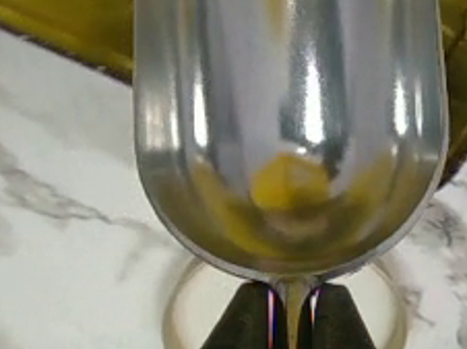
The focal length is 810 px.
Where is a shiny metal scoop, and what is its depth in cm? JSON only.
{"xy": [288, 29], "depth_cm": 12.9}
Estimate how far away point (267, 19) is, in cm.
12.9
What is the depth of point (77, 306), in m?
0.287
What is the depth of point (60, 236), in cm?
27.1
